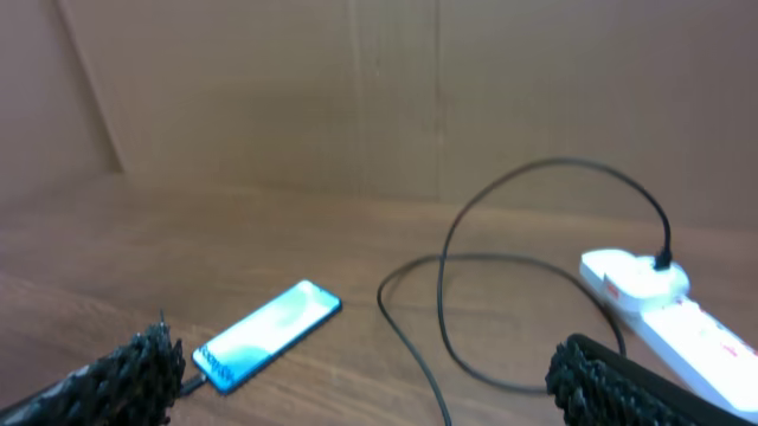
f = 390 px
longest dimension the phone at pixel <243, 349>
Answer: 156 mm.
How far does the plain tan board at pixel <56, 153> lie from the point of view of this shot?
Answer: 905 mm.
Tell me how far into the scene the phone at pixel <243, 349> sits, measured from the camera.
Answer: 404 mm.
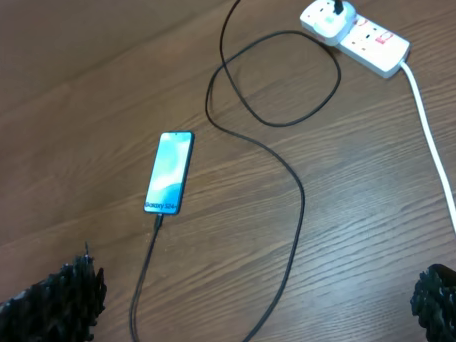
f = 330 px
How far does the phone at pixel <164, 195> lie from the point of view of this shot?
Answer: 593 mm.
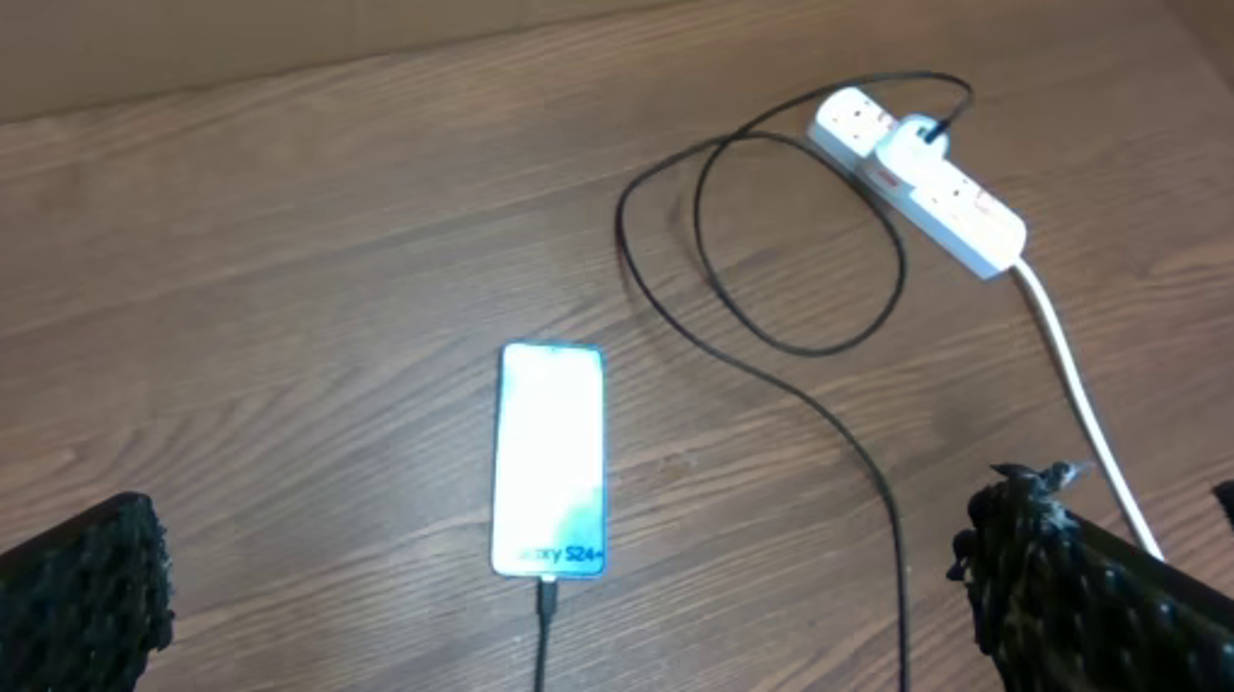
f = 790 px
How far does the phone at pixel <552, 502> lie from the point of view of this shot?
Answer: 534 mm.
